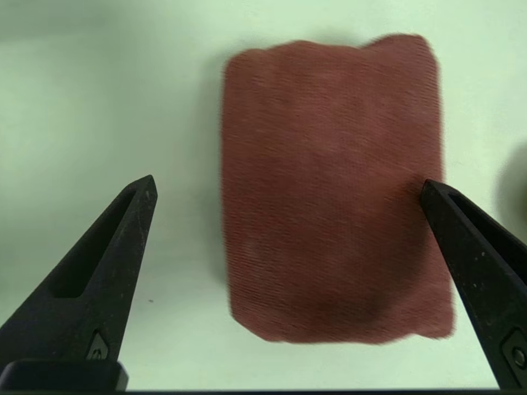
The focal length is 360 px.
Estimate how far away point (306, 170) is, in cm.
12.9
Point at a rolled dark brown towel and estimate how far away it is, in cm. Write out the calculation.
Location: (332, 187)
Edge pixels: (324, 45), (342, 341)
Size in pixels = √((342 − 324)² + (341 − 45)²) = 297 px
Actual size ≈ 11.3 cm
Distance = focal length × actual size ÷ size in pixels = 360 × 11.3 ÷ 297 = 13.7 cm
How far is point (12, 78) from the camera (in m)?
0.180
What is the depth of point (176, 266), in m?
0.186
